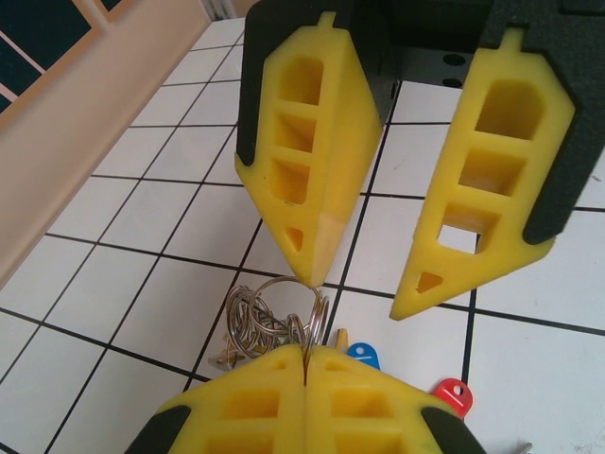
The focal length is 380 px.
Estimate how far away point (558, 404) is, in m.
0.22
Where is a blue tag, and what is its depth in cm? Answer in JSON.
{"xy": [362, 352], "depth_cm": 27.0}
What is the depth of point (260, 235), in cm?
36.8
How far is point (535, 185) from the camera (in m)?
0.07
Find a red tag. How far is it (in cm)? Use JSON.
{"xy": [452, 392], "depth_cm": 23.9}
